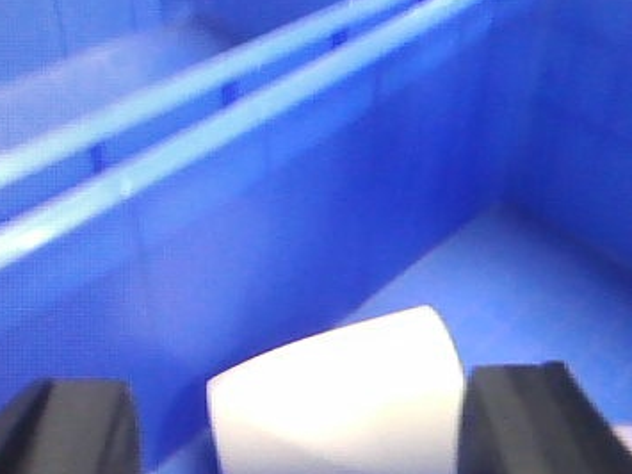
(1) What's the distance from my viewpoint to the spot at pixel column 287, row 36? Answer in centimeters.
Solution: 39.5cm
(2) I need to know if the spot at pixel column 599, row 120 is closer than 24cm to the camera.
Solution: no
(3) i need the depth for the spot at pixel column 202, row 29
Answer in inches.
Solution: 28.1in
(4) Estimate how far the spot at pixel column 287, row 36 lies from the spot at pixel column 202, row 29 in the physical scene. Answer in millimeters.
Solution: 338mm
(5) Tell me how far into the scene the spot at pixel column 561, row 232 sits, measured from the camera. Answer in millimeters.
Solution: 523mm
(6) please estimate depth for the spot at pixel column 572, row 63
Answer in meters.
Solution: 0.464m
